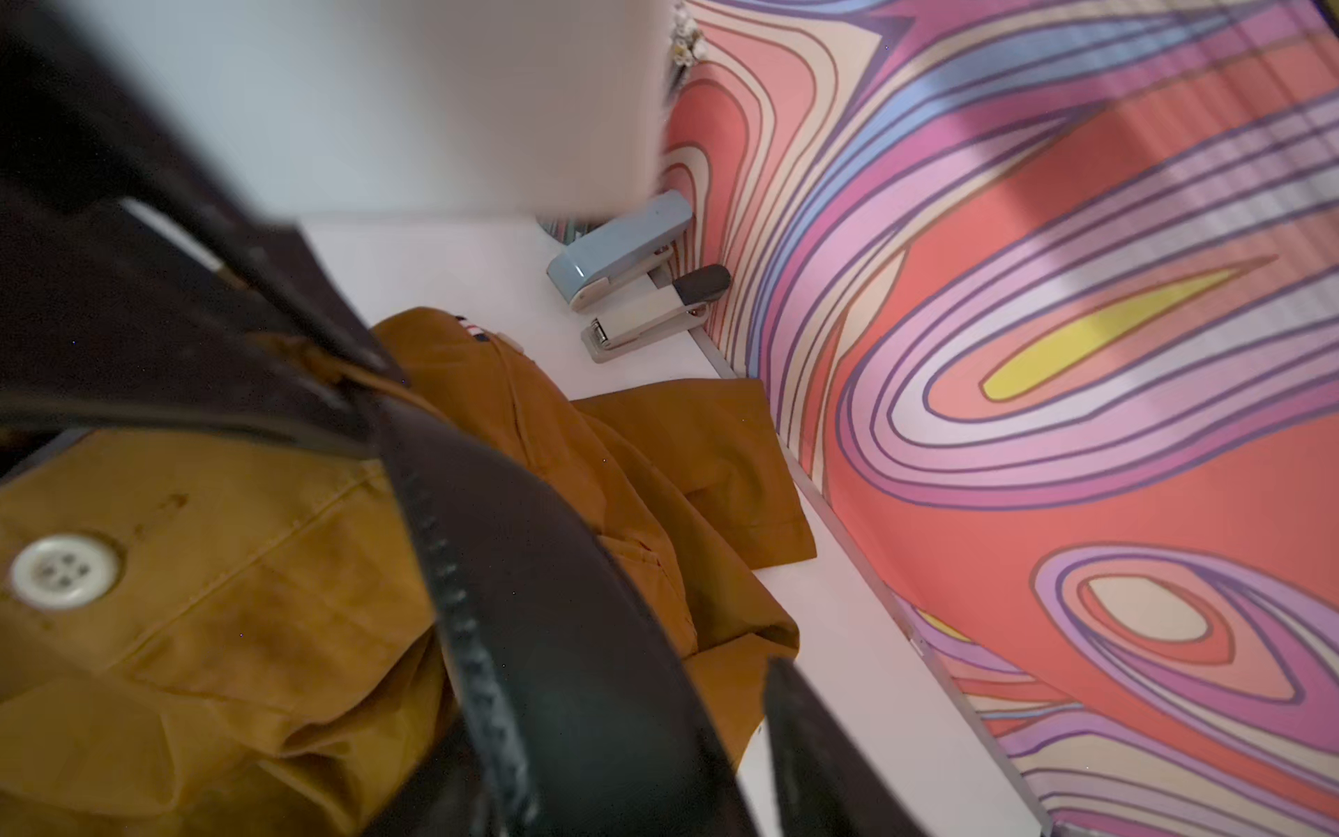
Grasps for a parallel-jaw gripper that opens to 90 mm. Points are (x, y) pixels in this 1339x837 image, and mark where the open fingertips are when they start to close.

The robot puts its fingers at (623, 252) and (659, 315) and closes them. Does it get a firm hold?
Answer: No

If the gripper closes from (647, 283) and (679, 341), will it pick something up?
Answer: Yes

